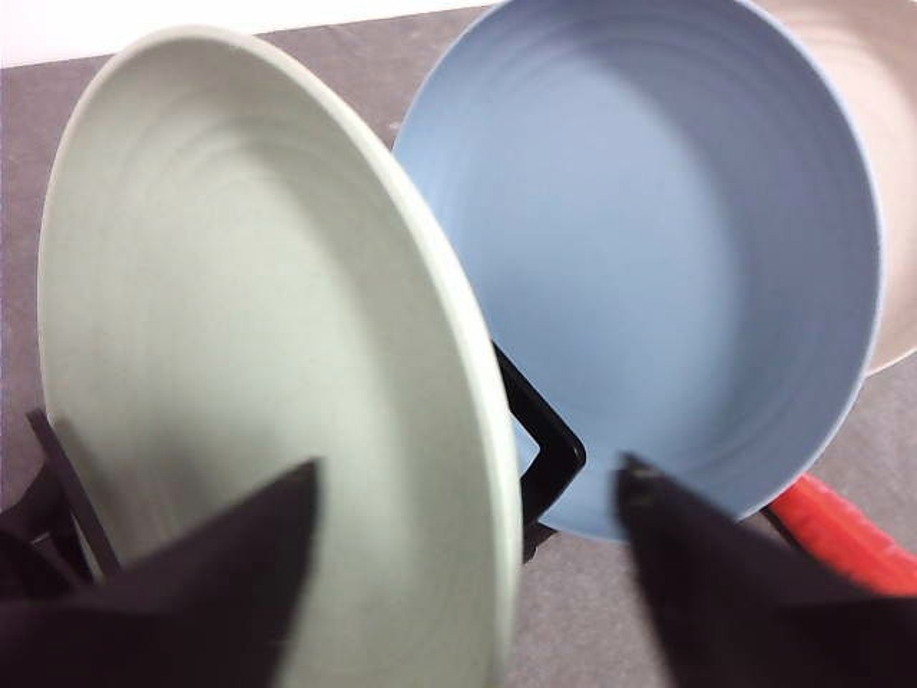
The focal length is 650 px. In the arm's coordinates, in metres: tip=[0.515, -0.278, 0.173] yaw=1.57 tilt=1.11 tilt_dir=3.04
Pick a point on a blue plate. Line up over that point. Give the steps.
Blue plate: at (659, 244)
Going straight down, the gripper lands at: (468, 476)
Offset right in the image ≈ 0.076 m
Offset up in the image ≈ 0.119 m
Image right, in the arm's axes = (cos(yaw), sin(yaw)) = (cos(1.57), sin(1.57)) = (0.001, 1.000)
Image up, in the arm's axes = (-sin(yaw), cos(yaw)) = (-1.000, 0.001)
Move = offset right × image right + offset up × image up = 0.076 × (0.001, 1.000) + 0.119 × (-1.000, 0.001) = (-0.119, 0.076) m
Goal = tip + move = (0.515, -0.278) + (-0.119, 0.076) = (0.396, -0.202) m
Distance to move = √((-0.119)² + 0.076²) = 0.141 m
Lined up before the move (within 0.02 m)? 0.141 ≥ 0.02, so no
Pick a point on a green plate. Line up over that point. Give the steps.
Green plate: at (260, 373)
Going straight down, the gripper lands at: (468, 476)
Offset right in the image ≈ -0.054 m
Offset up in the image ≈ 0.052 m
Image right, in the arm's axes = (cos(yaw), sin(yaw)) = (cos(1.57), sin(1.57)) = (0.001, 1.000)
Image up, in the arm's axes = (-sin(yaw), cos(yaw)) = (-1.000, 0.001)
Move = offset right × image right + offset up × image up = -0.054 × (0.001, 1.000) + 0.052 × (-1.000, 0.001) = (-0.052, -0.054) m
Goal = tip + move = (0.515, -0.278) + (-0.052, -0.054) = (0.463, -0.332) m
Distance to move = √((-0.052)² + (-0.054)²) = 0.075 m
Lined up before the move (within 0.02 m)? 0.075 ≥ 0.02, so no
